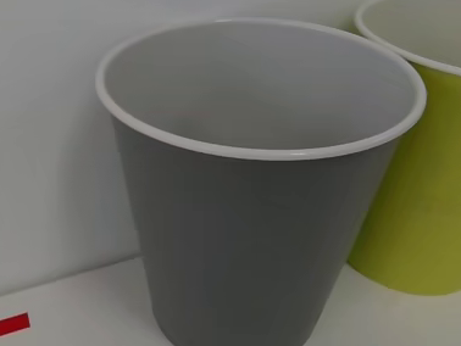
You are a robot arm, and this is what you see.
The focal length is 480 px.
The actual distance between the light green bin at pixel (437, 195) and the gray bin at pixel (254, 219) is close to 19.3 cm.
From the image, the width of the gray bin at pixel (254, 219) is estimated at 18.4 cm.
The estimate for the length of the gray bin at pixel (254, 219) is 26.0 cm.
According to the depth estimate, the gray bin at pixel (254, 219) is 27.7 cm from the camera.
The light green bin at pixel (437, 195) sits 38.2 cm from the camera.
